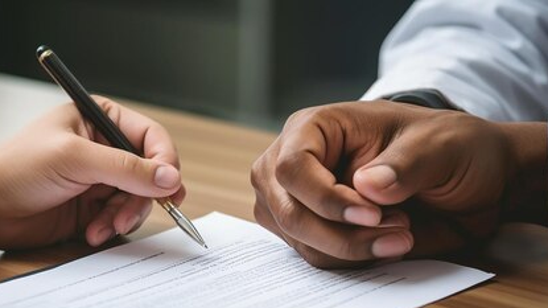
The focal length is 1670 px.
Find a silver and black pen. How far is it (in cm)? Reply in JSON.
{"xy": [104, 126], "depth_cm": 90.5}
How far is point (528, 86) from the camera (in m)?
1.080
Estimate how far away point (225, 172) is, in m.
1.016
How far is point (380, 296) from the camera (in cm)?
80.9
